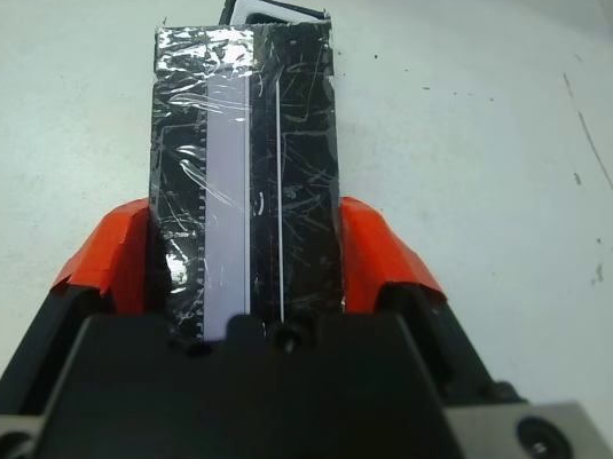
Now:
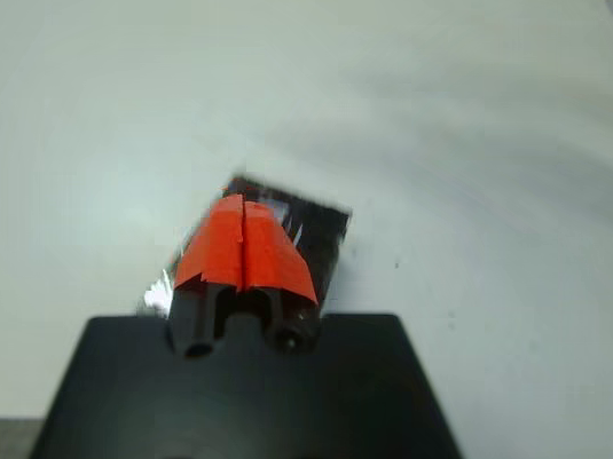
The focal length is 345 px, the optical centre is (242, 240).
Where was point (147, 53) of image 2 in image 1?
out of view
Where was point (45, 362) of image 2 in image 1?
[76, 184]
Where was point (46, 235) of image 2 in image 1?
[18, 79]
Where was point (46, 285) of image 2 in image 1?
[43, 123]
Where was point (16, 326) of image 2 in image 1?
[30, 163]
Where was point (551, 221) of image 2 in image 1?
[489, 0]
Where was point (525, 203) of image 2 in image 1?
out of view
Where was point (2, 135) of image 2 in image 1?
out of view
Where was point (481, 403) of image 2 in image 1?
[461, 140]
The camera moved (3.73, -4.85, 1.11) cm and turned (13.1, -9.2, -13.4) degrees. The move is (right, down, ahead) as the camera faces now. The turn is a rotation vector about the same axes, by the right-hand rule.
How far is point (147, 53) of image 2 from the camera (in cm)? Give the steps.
Same point in image 1: out of view, so can't triangulate
Estimated depth ≈ 26.4 cm
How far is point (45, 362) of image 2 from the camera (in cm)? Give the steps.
Same point in image 1: (76, 184)
Lens distortion: small
Corrected for the turn = (76, 184) rotated by (-13.1, 9.2, 13.4) degrees = (149, 236)
Shift in y = 236 − 362 = -126 px
Pixels from centre = 236 − 240 = -4 px
Depth = (focal length × move down − pixels from centre × move ahead) ÷ shift = (345 × (-4.85) − (-4) × 1.11) ÷ (-126) = (-1673.25 − (-4.44)) ÷ (-126) = -1668.81 ÷ (-126) = 13.2 cm
